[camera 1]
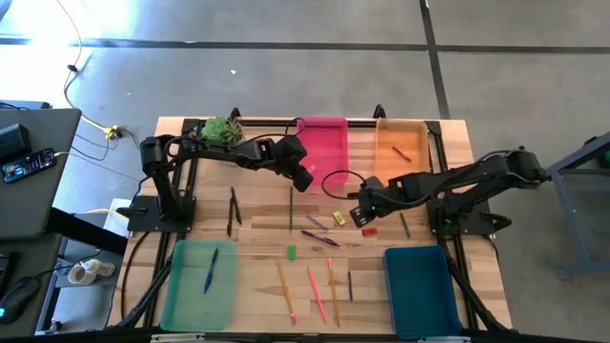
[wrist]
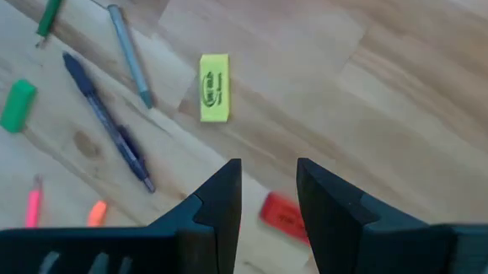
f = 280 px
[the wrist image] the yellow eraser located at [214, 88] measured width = 2 cm
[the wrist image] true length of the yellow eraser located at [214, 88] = 5 cm
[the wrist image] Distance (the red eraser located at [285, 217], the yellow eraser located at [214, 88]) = 11 cm
